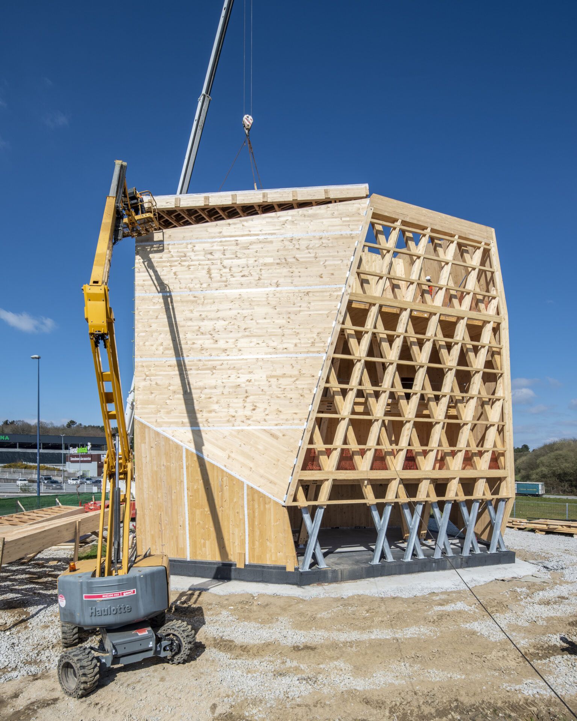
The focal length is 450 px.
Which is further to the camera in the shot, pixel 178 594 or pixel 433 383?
pixel 433 383

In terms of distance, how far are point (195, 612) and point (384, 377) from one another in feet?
33.7

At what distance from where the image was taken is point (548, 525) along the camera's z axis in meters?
25.9

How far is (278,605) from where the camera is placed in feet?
45.6

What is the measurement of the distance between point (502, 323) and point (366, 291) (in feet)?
22.1

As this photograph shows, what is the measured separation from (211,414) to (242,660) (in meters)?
8.28

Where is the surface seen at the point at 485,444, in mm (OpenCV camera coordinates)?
(8479, 3597, 19531)

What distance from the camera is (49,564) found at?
18.2 metres

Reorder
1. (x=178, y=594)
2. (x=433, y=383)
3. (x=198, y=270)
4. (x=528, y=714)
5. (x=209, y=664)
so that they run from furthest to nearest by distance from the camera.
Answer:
1. (x=433, y=383)
2. (x=198, y=270)
3. (x=178, y=594)
4. (x=209, y=664)
5. (x=528, y=714)

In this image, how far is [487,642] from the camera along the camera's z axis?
11.3 meters

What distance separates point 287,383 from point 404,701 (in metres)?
9.84

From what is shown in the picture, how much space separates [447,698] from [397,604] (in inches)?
210

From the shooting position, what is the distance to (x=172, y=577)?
16.5 m

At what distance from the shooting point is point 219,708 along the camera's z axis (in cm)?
845

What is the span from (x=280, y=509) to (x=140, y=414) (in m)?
6.39

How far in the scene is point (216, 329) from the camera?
17.2 meters

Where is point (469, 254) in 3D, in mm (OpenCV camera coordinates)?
(8102, -4737, 20328)

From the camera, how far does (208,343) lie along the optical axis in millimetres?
17141

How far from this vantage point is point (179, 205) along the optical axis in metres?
18.0

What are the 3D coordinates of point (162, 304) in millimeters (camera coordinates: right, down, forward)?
(-4882, -2161, 17578)

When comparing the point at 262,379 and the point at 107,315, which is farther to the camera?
the point at 262,379

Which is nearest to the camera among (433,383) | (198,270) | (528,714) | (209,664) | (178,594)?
(528,714)
